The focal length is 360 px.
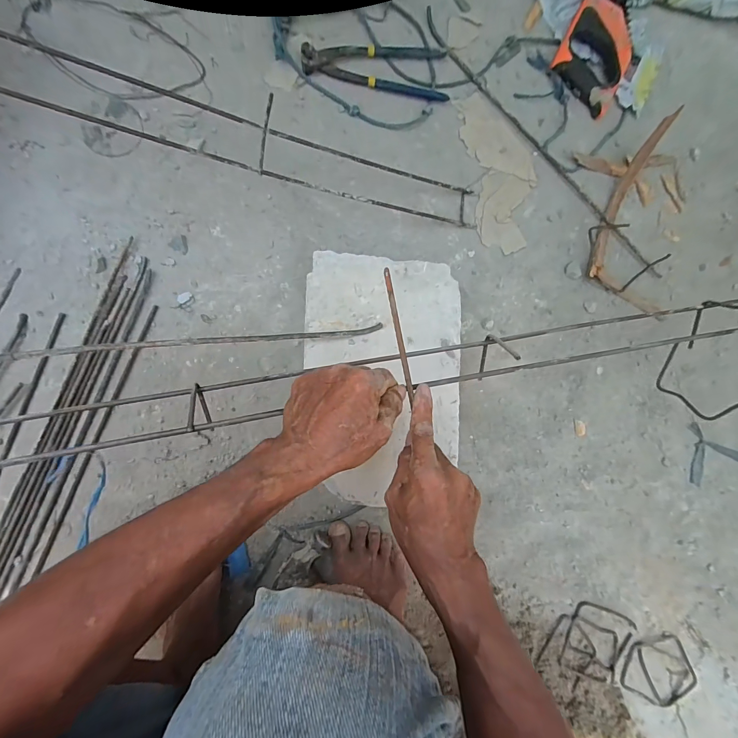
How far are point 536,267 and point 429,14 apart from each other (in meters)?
0.428

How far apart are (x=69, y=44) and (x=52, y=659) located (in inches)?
27.97

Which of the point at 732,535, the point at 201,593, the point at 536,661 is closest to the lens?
the point at 201,593

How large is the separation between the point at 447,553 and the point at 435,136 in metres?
0.582

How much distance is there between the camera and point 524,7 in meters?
0.590

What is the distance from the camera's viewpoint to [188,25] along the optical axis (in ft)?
1.695

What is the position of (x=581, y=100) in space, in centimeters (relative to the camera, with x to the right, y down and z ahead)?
(34.6, -43.8, 58.9)

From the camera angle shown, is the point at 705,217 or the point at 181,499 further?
the point at 705,217

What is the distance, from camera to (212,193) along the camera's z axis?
511 mm

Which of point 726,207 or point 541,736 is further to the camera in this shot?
point 726,207

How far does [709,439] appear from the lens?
596mm

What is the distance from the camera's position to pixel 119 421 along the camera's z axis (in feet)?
1.580

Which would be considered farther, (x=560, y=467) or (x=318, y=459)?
(x=560, y=467)

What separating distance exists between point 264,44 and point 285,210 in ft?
0.797

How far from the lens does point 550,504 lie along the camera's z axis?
562 millimetres

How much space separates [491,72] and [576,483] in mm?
669

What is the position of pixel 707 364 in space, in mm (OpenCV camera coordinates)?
(566, -8, 603)

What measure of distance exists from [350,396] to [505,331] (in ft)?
1.258

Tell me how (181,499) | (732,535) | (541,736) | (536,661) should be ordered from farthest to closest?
(732,535) → (536,661) → (541,736) → (181,499)

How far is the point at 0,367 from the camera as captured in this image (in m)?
0.461

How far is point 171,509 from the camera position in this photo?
0.220m

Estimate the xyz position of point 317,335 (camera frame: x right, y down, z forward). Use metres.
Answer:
(-0.061, -0.040, 0.429)

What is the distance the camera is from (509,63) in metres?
0.585
